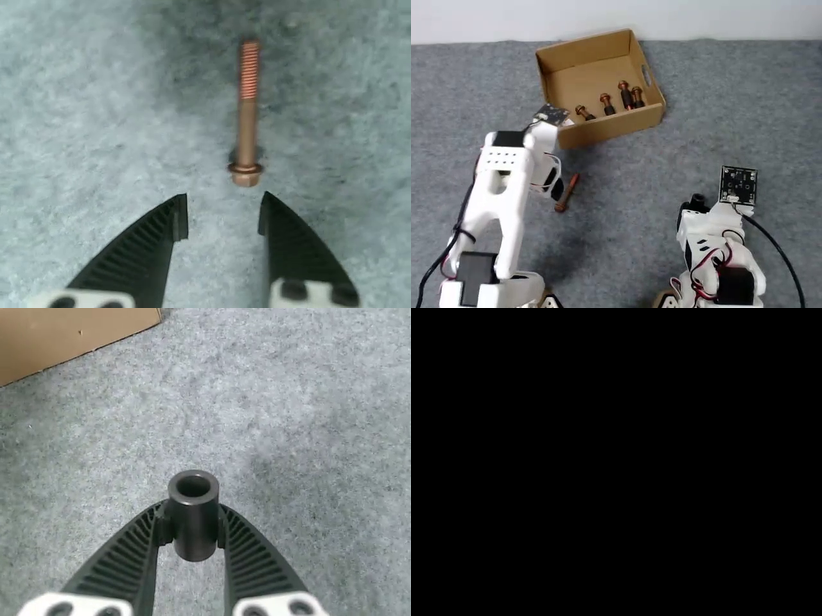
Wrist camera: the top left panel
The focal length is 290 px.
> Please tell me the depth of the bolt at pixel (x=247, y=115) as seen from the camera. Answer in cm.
15.0
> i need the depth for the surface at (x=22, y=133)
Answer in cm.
16.2
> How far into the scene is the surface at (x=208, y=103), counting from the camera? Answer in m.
0.157
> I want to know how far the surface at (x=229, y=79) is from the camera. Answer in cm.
15.2
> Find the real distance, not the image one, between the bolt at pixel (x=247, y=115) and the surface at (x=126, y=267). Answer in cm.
9.4
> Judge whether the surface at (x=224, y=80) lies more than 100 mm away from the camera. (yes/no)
yes
